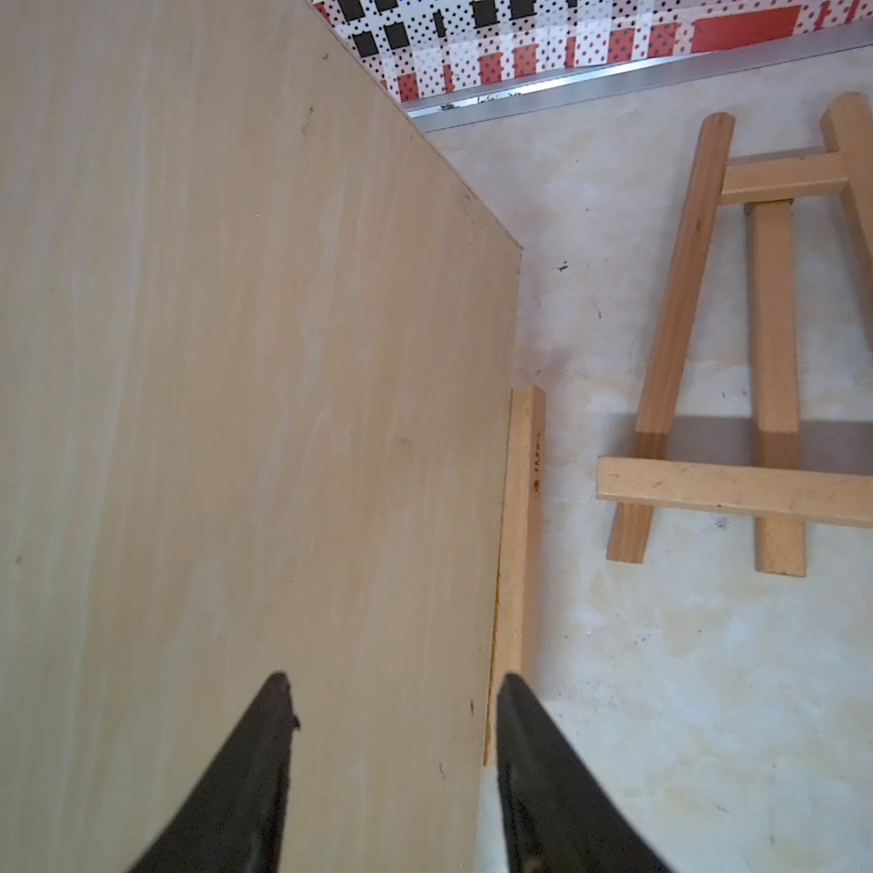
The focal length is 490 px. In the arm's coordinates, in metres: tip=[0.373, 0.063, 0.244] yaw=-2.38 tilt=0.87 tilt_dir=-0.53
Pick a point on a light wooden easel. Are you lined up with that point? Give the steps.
Light wooden easel: at (708, 489)
Spot straight below the gripper: (495, 658)
Offset right in the image ≈ 0.113 m
Offset up in the image ≈ 0.078 m
Image right, in the arm's axes = (cos(yaw), sin(yaw)) = (cos(-2.38), sin(-2.38)) = (-0.724, -0.690)
Image up, in the arm's axes = (-sin(yaw), cos(yaw)) = (0.690, -0.724)
Move = offset right × image right + offset up × image up = 0.113 × (-0.724, -0.690) + 0.078 × (0.690, -0.724) = (-0.028, -0.134) m
New position = tip + move = (0.373, 0.063) + (-0.028, -0.134) = (0.345, -0.071) m
Distance to move = √((-0.028)² + (-0.134)²) = 0.137 m
Lined up (within 0.02 m)? 0.137 ≥ 0.02, so no
